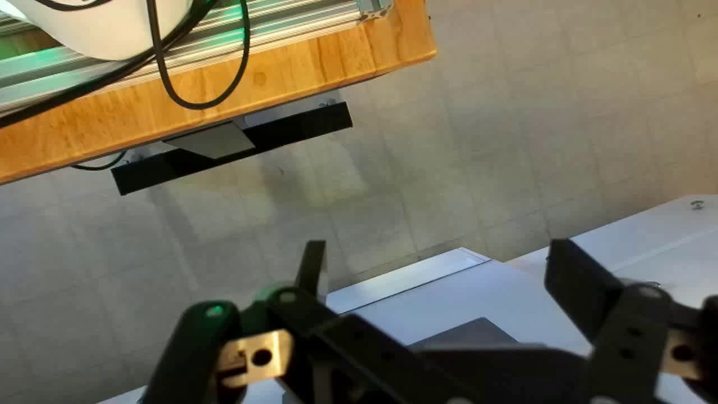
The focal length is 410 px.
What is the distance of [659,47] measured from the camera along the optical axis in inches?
53.78

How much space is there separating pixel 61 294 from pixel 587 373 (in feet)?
4.489

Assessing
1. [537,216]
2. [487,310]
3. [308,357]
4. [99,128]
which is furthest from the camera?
[537,216]

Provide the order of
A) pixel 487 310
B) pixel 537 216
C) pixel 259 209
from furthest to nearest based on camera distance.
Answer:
pixel 537 216
pixel 259 209
pixel 487 310

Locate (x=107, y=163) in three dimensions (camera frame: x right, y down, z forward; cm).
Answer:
(-68.9, -11.1, 111.5)

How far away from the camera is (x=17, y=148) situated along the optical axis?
39.6 cm

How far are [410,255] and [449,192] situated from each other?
231mm

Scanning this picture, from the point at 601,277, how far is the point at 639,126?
153.4 centimetres

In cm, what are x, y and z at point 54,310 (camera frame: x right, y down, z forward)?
(-83.5, 28.6, 111.8)

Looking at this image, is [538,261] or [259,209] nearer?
[538,261]

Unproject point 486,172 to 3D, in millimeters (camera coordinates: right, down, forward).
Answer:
(395, -102, 1306)

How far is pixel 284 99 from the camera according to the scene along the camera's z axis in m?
0.419

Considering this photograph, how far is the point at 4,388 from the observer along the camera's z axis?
110.0 cm

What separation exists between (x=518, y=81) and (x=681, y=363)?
1330 millimetres

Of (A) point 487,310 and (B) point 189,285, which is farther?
(B) point 189,285

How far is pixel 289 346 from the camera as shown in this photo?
0.110 meters

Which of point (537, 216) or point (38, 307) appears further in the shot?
point (537, 216)

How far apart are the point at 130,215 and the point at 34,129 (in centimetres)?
82.7

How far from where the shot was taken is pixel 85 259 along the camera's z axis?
3.709 ft

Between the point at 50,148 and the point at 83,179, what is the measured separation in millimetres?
858

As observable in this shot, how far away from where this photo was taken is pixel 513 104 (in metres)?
1.306

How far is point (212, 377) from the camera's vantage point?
0.086 m

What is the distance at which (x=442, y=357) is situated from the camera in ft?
0.302
